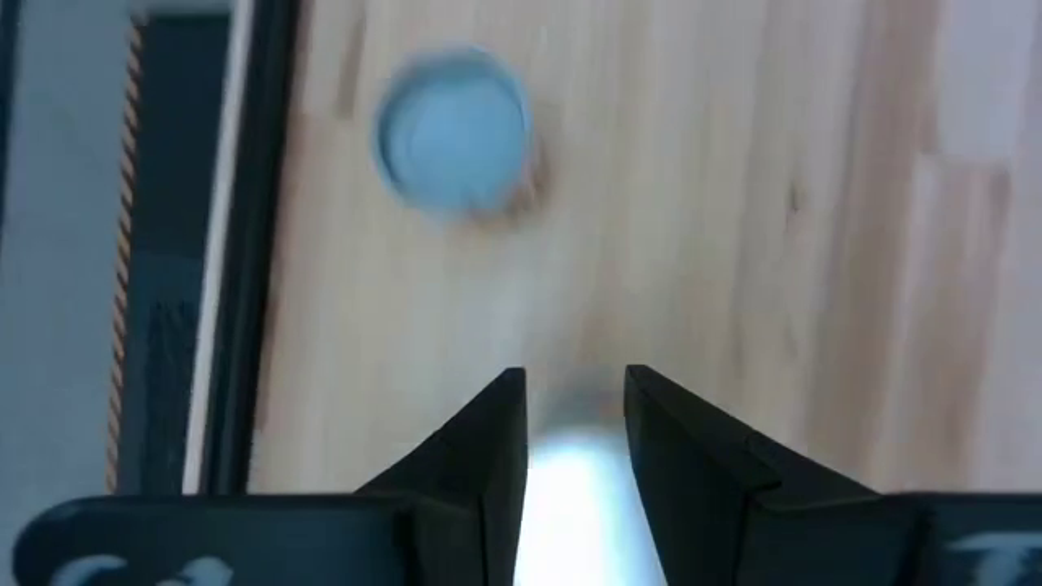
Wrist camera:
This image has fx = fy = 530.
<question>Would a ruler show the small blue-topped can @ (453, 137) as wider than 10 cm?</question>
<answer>no</answer>
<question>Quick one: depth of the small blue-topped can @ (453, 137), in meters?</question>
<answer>0.210 m</answer>
